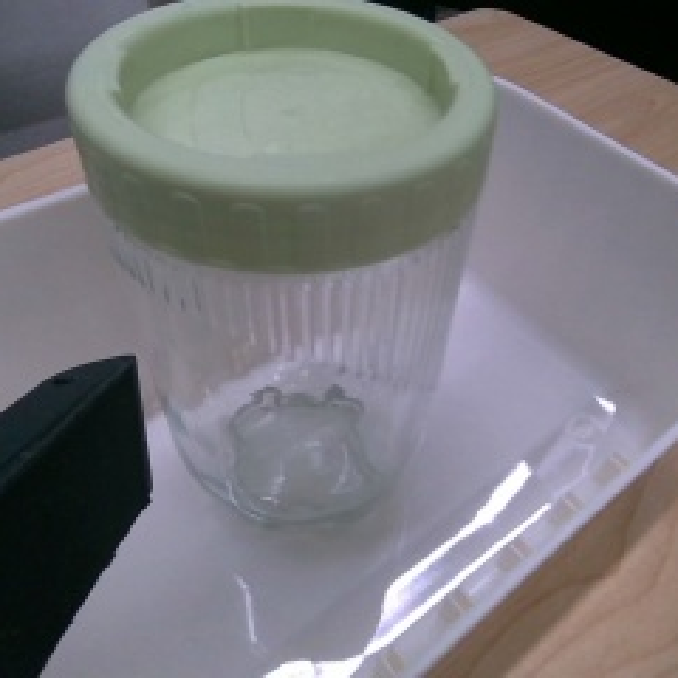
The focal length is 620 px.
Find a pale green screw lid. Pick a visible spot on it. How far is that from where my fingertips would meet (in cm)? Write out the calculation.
Where the fingertips would meet: at (422, 380), depth ~ 11.4 cm
Pale green screw lid: at (314, 193), depth ~ 9.1 cm
Forward = object depth - fingertip depth = 9.1 - 11.4 = -2.3 cm
Right of the fingertips ~ -1.8 cm
Down from the fingertips ~ -2.9 cm
Straight-line distance = sqrt(forward**2 + right**2 + down**2) = sqrt((-2.3)**2 + (-1.8)**2 + (-2.9)**2) = 4.1 cm
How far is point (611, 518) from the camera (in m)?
0.21
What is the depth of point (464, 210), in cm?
11.3
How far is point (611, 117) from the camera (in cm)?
40.4
